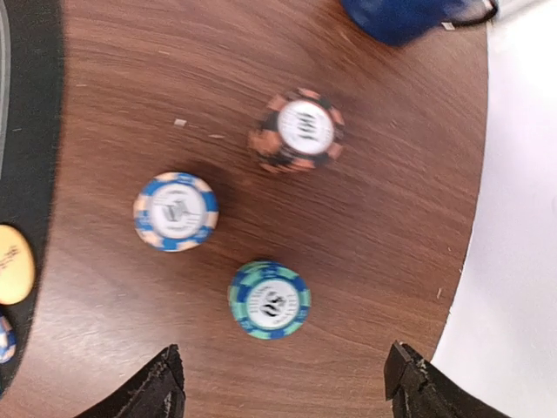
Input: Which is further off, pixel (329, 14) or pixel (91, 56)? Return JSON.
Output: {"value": "pixel (329, 14)"}
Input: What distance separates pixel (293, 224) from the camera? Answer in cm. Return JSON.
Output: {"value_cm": 17.9}
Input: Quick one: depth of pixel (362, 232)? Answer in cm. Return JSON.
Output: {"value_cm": 19.3}
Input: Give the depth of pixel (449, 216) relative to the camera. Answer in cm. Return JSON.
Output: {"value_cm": 21.7}
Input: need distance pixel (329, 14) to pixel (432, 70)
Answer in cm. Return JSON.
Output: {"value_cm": 10.4}
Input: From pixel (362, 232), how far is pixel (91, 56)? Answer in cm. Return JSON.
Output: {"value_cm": 21.3}
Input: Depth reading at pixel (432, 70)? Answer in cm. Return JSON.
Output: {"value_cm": 21.7}
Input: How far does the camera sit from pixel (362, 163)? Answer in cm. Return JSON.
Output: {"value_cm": 19.3}
